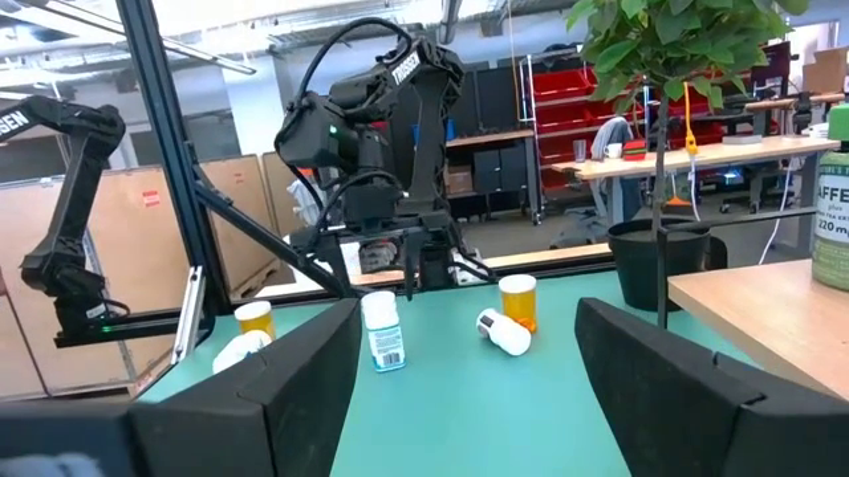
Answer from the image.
The green bottle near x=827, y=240 sideways from the fingers: how far in meters? Use a full sentence. The lateral offset of the green bottle from the gripper fingertips is 0.194 m to the right.
0.3 m forward along the gripper axis — would that still leave it short of the green bottle? No.
